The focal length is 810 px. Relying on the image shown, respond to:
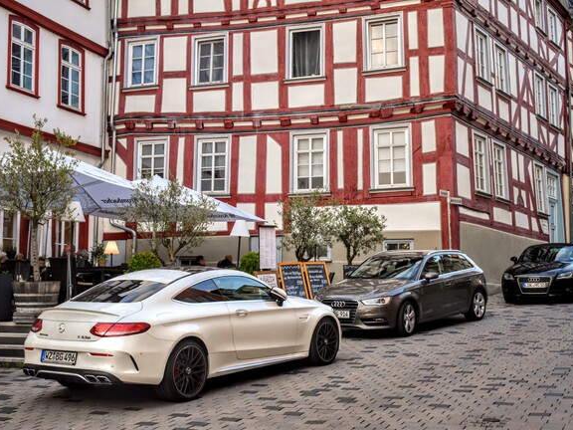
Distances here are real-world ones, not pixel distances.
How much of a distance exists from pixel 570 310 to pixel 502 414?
35.6ft

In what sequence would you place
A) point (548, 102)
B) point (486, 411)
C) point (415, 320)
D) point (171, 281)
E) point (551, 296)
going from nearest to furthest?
point (486, 411) < point (171, 281) < point (415, 320) < point (551, 296) < point (548, 102)

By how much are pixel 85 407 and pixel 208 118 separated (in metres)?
16.3

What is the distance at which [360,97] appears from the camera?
74.3 feet

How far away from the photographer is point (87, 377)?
8.05m

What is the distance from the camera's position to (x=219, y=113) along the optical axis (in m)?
24.0

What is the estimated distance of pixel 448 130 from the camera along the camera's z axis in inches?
843

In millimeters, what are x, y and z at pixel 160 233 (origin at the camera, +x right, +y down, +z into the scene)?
(-2290, 335, 14743)

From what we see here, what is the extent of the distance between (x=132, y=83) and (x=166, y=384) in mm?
17734

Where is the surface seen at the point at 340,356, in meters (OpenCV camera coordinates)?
(0.78, 2.05, 11.68)

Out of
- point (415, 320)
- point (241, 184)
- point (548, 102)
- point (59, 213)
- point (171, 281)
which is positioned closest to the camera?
point (171, 281)

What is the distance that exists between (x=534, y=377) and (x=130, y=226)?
16053mm

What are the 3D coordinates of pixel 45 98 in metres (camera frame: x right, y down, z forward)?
(-6.42, -3.11, 21.57)

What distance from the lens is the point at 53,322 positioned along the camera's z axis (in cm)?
852

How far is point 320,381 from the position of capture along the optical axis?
9647mm

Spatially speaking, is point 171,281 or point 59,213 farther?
point 59,213

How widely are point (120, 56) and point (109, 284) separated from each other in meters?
16.7

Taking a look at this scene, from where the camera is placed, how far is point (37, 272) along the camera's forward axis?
12.1 metres

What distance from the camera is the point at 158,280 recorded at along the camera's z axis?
362 inches

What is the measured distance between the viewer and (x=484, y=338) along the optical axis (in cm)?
1326

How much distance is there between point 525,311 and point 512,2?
42.6 feet

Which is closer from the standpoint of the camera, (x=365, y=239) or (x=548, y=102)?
(x=365, y=239)

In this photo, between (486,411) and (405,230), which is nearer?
(486,411)
